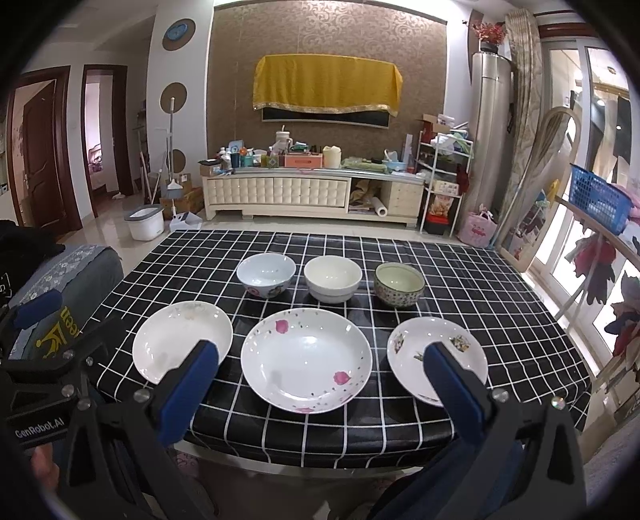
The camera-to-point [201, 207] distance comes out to two hundred two centimetres.
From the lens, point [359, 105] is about one hundred fifty-eight centimetres away.
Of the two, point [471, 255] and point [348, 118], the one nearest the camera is point [471, 255].
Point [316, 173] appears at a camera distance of one hundred sixty-four centimetres.
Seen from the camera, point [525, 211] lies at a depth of one hundred sixty centimetres.
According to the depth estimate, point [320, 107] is one hundred sixty centimetres from the camera.
